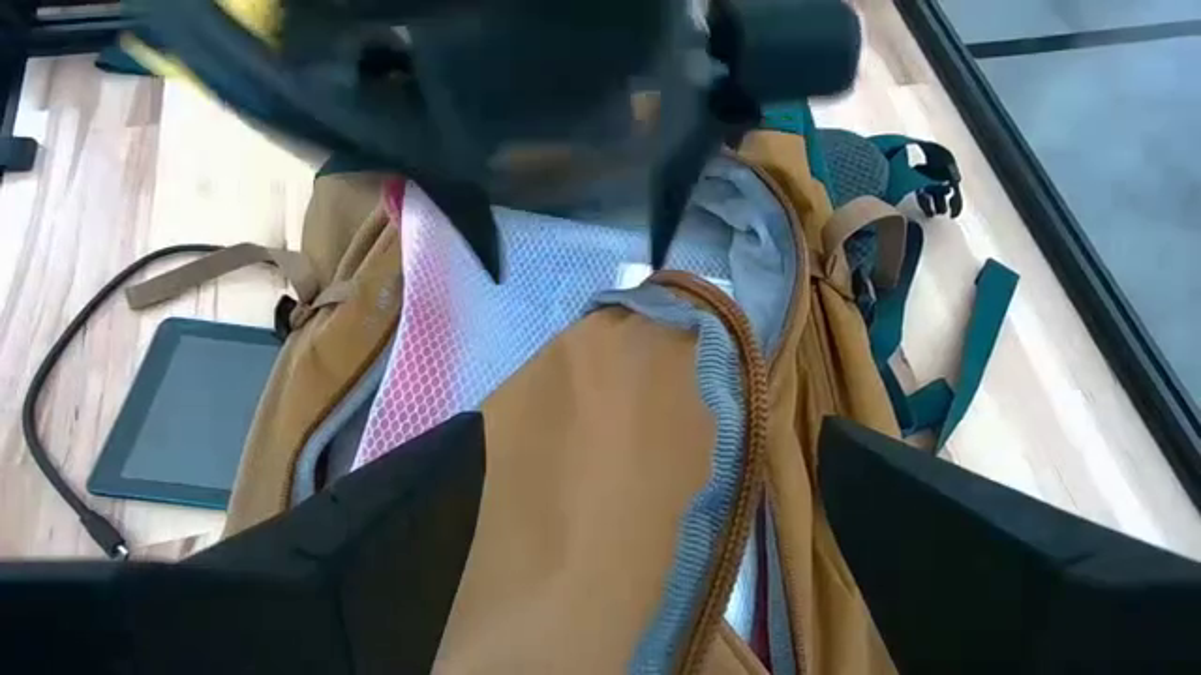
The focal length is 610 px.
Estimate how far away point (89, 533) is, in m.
0.33
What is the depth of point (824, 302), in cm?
28.8
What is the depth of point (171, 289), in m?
0.39
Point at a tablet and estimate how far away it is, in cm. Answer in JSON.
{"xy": [177, 437], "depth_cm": 35.3}
